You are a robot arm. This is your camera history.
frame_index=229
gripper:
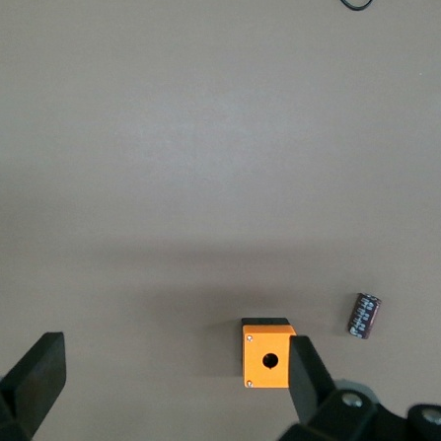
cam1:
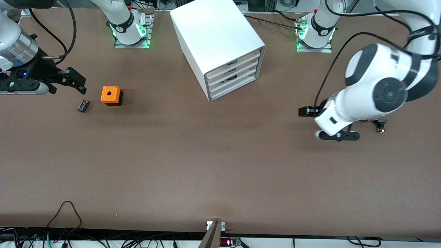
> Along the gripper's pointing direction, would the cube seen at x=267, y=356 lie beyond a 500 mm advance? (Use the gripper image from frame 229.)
no
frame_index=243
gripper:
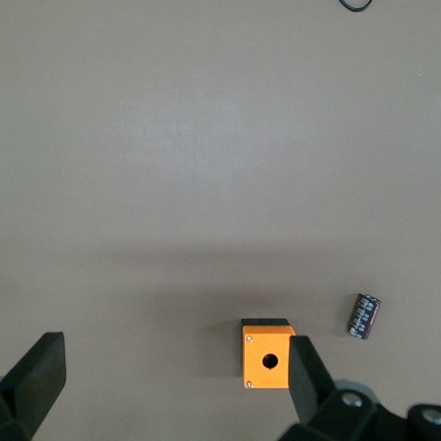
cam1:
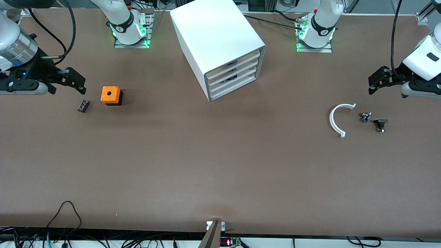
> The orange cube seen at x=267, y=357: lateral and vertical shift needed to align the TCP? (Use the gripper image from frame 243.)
right 101 mm, down 194 mm
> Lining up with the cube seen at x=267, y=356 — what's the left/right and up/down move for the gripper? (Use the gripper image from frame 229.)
right 100 mm, down 194 mm
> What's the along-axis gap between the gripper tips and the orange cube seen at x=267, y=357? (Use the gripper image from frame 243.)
~347 mm
